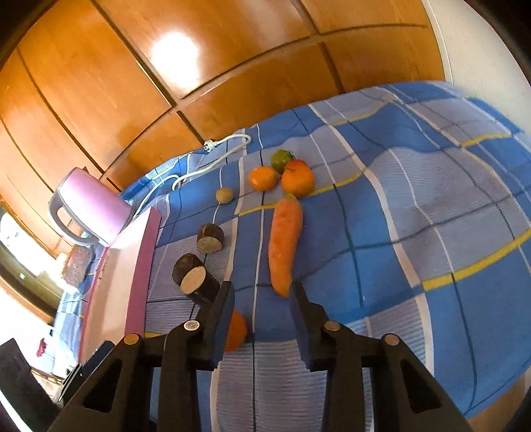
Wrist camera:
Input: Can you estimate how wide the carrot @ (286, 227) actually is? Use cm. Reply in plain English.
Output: About 2.4cm, judging by the image.
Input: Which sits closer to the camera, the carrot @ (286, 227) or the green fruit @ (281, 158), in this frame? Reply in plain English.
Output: The carrot is in front.
